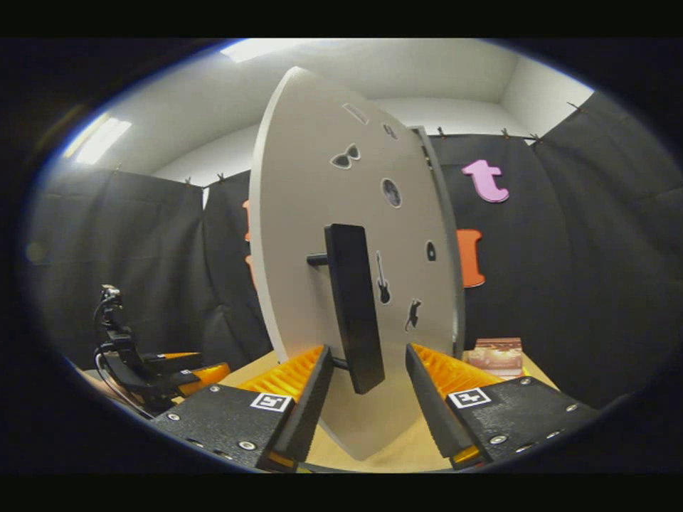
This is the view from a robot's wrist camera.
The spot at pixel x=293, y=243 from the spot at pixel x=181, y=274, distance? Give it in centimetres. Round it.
103

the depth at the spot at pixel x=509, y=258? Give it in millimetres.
726

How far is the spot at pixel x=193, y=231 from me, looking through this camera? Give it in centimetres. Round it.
90

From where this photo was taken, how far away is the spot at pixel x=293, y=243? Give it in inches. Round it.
5

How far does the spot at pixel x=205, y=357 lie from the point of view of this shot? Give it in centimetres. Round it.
86

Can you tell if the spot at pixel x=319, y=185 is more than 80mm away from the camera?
Yes.

